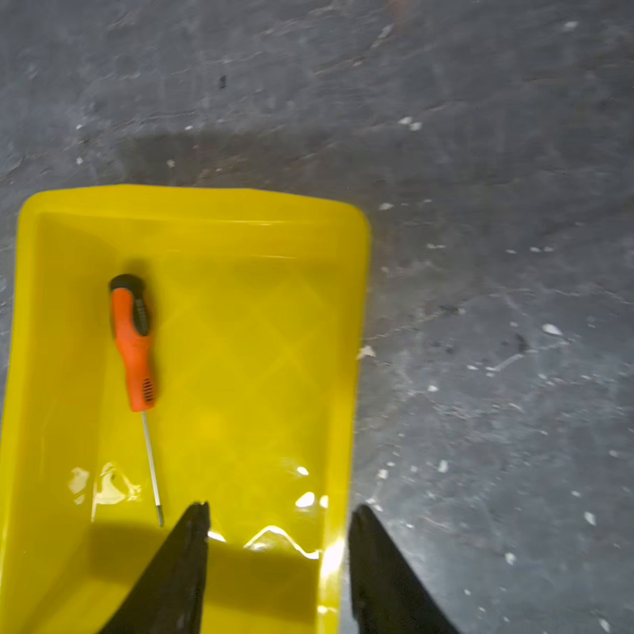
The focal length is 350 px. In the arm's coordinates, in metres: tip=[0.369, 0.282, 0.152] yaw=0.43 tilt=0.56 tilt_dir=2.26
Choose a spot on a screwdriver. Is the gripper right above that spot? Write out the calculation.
Screwdriver: at (130, 315)
Spot straight below the gripper: (313, 413)
Gap right in the picture ≈ -0.114 m
Gap up in the picture ≈ 0.059 m
Picture right, in the arm's axes = (cos(yaw), sin(yaw)) = (cos(0.43), sin(0.43)) = (0.909, 0.417)
Picture up, in the arm's axes = (-sin(yaw), cos(yaw)) = (-0.417, 0.909)
Move = gap right · picture right + gap up · picture up = -0.114 · (0.909, 0.417) + 0.059 · (-0.417, 0.909) = (-0.128, 0.006) m
Target = tip + move = (0.369, 0.282) + (-0.128, 0.006) = (0.241, 0.288) m
Length of the move = √((-0.128)² + 0.006²) = 0.128 m
Lined up (within 0.02 m)? 0.128 ≥ 0.02, so no
